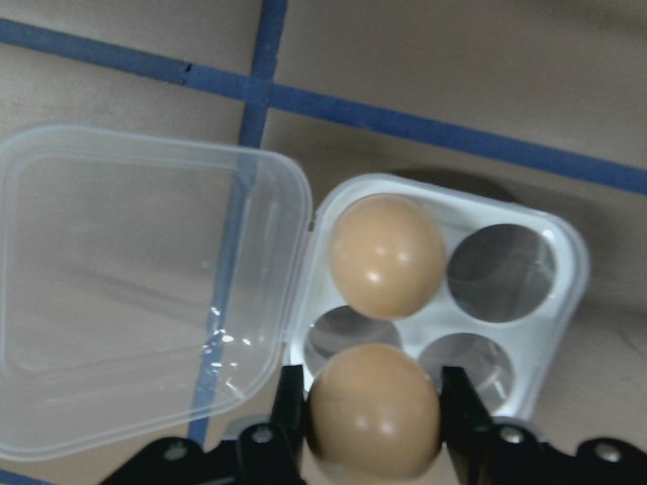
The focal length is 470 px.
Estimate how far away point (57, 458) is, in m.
0.27
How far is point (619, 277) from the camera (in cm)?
22.4
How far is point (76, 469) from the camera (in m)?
0.27
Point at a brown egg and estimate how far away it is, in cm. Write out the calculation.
Position in the image: (374, 409)
Endpoints: (308, 412), (440, 412)
Apparent span = 440 - 308 = 132 px
Physical span ≈ 3.8 cm
Distance = focal length × physical span / apparent span = 470 × 3.8 / 132 = 13.5 cm
